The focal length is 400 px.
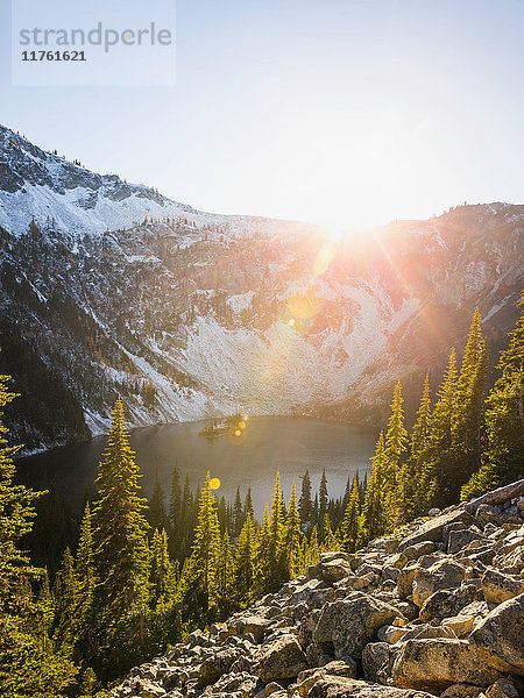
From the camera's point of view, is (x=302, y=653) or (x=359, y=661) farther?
(x=302, y=653)

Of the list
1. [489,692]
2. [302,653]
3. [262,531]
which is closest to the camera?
[489,692]

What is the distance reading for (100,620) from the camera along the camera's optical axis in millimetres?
23875

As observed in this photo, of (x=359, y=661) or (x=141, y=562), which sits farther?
(x=141, y=562)

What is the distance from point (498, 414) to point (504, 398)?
2302 millimetres

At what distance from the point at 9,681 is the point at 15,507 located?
495 centimetres

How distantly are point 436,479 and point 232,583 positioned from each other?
798 inches

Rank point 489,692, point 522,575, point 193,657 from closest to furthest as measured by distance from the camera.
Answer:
1. point 489,692
2. point 522,575
3. point 193,657

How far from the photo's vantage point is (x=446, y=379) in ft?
137

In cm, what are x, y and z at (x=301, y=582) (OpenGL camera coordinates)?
(173, -1037, -1798)

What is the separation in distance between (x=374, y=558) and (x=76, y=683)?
18.3 meters

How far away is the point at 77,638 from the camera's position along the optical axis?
1056 inches

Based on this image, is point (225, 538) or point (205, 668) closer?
point (205, 668)

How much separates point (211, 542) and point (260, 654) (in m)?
25.0

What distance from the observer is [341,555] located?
54.4 feet

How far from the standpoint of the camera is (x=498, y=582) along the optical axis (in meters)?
6.43

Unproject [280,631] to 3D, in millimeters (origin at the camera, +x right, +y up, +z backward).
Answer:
(534, -8348, -11969)

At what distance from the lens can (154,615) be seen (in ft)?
103

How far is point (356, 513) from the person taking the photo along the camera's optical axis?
4331 centimetres

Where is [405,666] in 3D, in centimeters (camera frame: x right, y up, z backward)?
(215, -475, -607)

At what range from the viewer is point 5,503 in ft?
44.0

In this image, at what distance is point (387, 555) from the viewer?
14.8m

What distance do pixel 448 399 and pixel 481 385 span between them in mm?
5382
